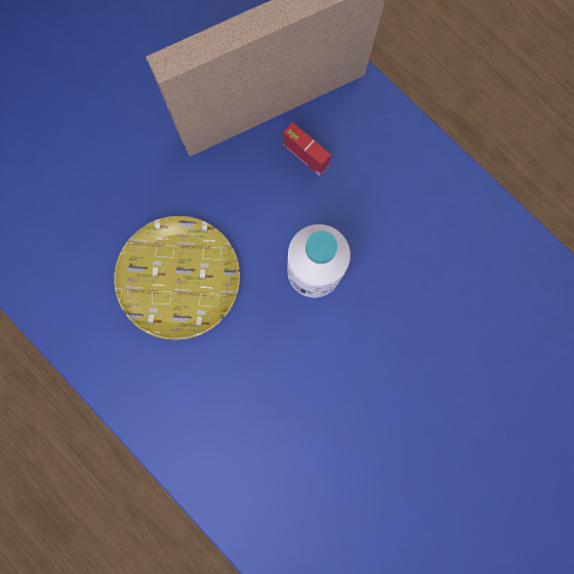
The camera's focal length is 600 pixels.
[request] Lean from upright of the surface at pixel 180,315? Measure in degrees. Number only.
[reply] 90
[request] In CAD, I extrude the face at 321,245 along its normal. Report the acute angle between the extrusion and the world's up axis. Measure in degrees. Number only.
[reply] 0
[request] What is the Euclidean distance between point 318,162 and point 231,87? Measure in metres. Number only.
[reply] 0.13
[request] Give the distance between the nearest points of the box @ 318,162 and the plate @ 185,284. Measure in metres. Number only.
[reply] 0.13
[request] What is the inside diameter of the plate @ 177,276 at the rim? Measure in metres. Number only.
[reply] 0.14
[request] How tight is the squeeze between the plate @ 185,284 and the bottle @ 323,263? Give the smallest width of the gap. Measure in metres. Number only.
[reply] 0.05
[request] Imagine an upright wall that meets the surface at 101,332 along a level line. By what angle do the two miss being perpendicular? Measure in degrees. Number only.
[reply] 0
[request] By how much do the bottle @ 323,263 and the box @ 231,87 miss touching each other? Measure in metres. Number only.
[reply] 0.16
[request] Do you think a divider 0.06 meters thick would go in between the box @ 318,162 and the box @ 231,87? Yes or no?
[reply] no
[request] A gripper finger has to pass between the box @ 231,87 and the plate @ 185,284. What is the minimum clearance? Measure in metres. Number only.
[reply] 0.08
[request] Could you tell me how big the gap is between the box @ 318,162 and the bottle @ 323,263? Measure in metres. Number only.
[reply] 0.08
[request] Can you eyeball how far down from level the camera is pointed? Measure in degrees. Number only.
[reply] 81
